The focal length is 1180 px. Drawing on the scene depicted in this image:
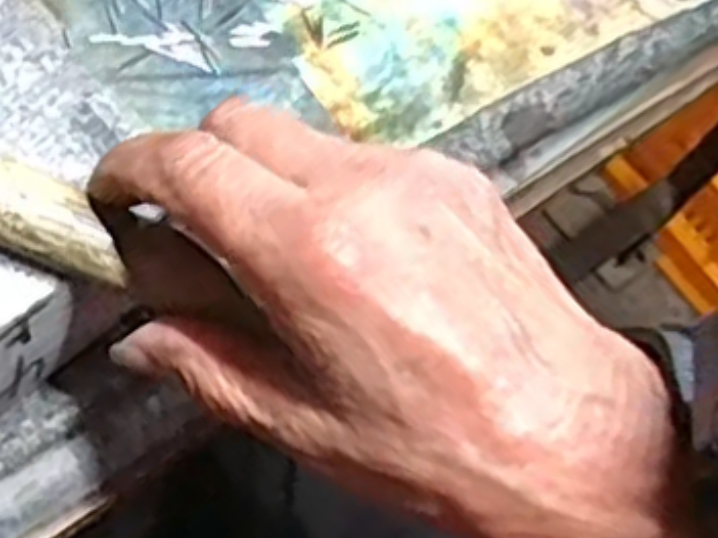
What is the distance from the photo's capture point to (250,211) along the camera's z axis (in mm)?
243

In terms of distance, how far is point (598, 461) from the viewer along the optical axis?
0.807ft

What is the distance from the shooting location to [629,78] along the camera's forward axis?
1.428 feet

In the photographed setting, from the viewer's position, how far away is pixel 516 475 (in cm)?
24.4

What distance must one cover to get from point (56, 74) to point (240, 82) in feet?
0.319

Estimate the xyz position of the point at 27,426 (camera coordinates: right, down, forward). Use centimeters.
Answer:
(-9.3, 4.5, 32.4)

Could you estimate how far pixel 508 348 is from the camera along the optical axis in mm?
246

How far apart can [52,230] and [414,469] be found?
102mm

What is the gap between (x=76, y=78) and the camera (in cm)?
31.7

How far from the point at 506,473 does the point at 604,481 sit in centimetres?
1.8

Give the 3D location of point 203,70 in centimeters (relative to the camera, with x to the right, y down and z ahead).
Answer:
(-5.3, -6.8, 40.3)

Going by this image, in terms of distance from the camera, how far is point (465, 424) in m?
0.242

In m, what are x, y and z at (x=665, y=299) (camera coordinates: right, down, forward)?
(0.253, 0.024, 1.121)

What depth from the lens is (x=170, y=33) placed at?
0.408 meters

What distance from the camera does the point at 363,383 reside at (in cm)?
24.2
